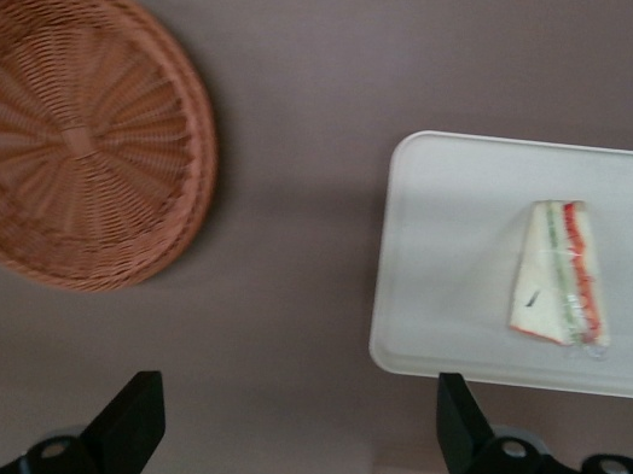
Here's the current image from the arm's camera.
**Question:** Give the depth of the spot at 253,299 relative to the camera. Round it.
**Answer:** About 0.52 m.

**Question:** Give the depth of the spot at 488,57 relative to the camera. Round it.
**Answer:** About 0.43 m.

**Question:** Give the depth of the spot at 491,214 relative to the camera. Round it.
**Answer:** About 0.47 m.

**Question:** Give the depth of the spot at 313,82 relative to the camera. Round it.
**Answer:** About 0.45 m.

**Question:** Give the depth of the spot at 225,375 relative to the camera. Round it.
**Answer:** About 0.55 m.

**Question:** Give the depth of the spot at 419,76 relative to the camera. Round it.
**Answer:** About 0.44 m.

